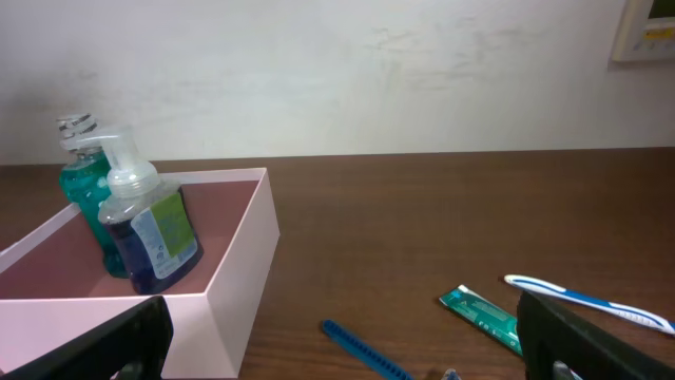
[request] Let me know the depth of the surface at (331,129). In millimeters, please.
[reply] Approximately 621mm
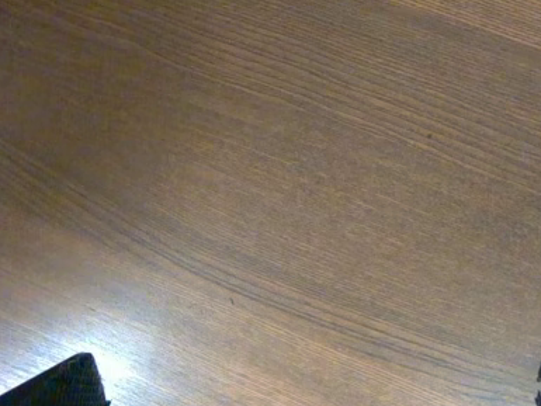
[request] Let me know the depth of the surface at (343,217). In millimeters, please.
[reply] Approximately 372mm
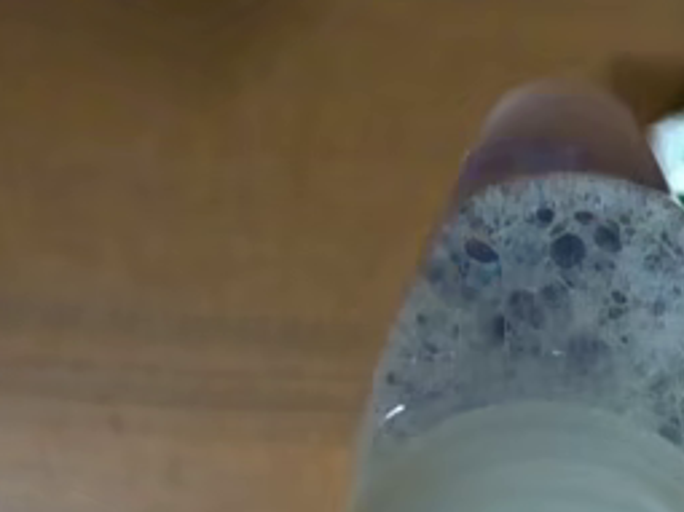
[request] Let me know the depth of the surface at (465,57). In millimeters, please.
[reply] Approximately 301mm
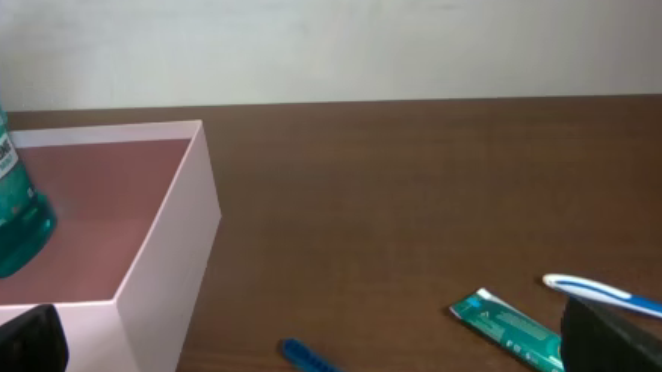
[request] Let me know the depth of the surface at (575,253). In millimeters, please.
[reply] Approximately 371mm
